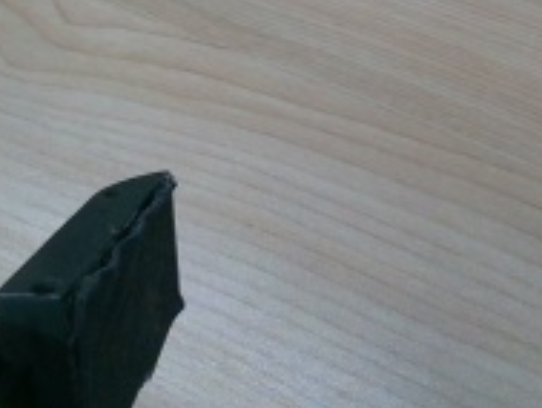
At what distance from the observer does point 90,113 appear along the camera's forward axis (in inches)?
7.94

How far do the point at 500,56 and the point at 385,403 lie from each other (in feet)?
0.396

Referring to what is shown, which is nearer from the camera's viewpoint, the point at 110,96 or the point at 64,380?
the point at 64,380

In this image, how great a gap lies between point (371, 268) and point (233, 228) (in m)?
0.039

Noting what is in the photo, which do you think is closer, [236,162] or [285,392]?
[285,392]

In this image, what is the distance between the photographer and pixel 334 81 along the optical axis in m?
0.200

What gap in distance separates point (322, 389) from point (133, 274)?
0.082m

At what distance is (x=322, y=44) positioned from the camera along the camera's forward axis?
209 millimetres

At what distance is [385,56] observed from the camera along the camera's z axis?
0.670ft

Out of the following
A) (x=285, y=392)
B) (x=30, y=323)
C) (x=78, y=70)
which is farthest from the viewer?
(x=78, y=70)

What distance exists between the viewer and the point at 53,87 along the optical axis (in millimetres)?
209

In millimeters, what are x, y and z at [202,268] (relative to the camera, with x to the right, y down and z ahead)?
(-18, 17, 170)

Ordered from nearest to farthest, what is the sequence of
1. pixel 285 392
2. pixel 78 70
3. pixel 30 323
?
pixel 30 323
pixel 285 392
pixel 78 70

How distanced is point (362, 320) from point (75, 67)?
0.128 m

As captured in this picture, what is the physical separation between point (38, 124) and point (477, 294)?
0.141 m

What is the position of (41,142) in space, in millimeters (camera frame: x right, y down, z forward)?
(-69, -19, 197)

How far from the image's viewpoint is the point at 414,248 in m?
0.166

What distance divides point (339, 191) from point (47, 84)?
0.104 m

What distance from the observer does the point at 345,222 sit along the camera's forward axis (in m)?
0.173

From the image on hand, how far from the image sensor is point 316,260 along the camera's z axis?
0.550 ft

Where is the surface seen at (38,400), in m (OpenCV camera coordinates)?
(-0.025, 0.021, 0.071)

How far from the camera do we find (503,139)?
18.2 cm

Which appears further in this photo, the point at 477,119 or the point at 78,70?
the point at 78,70
